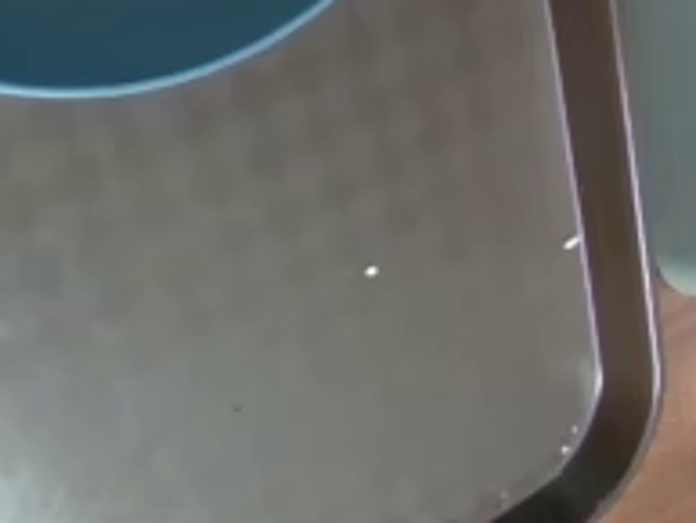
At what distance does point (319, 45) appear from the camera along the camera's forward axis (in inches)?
12.67

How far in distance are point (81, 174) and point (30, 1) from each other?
5.1 centimetres

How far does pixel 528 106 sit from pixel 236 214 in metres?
0.102

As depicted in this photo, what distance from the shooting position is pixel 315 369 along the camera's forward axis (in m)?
0.349

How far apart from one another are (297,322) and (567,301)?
0.104 metres

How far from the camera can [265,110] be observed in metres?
0.317

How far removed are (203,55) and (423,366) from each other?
15.4 centimetres

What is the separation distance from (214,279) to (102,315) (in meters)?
0.034

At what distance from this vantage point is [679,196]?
0.399m

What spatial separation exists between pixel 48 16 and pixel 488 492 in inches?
9.07

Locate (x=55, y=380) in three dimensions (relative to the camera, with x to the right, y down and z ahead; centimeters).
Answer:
(-7.7, 3.1, 30.0)

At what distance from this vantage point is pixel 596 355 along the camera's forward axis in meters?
0.417

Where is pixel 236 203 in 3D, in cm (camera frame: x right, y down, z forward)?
(-3.1, -1.5, 31.9)

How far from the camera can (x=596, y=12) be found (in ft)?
1.199

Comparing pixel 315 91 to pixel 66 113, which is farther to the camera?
pixel 315 91

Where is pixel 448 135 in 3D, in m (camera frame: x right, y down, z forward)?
(0.027, -0.036, 0.355)

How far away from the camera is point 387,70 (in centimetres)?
33.6

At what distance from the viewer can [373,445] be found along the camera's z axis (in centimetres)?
37.0

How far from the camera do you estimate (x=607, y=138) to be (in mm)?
383
